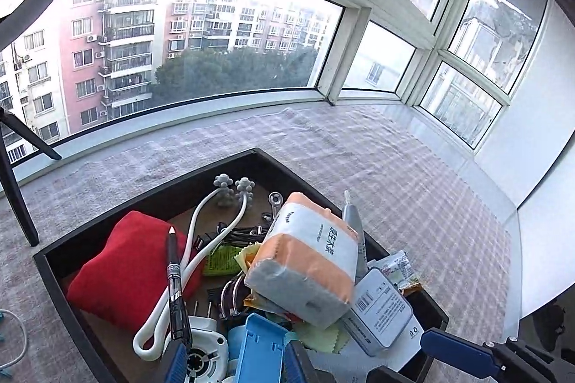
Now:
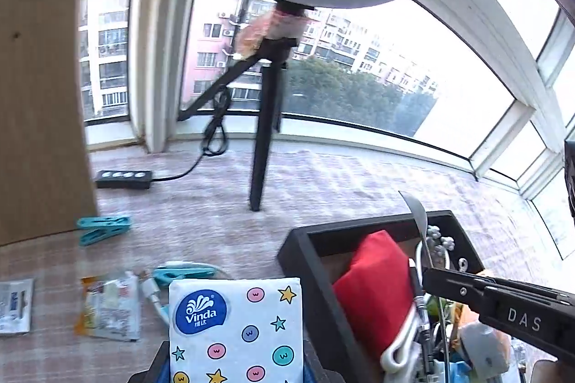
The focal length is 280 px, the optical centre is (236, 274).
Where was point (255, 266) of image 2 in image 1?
[33, 296]
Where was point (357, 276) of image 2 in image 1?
[86, 274]
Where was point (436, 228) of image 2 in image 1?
[223, 176]
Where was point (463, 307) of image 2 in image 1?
[256, 250]
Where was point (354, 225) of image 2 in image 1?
[99, 220]
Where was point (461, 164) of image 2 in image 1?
[306, 96]
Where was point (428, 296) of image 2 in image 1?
[198, 258]
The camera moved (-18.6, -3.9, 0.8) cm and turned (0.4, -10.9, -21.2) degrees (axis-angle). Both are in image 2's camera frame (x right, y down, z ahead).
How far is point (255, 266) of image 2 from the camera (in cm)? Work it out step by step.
In image 1: (33, 296)
Lens distortion: too large to triangulate
Depth ≈ 27.8 cm
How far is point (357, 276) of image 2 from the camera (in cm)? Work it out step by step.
In image 1: (86, 274)
Lens distortion: too large to triangulate
Depth ≈ 23.1 cm
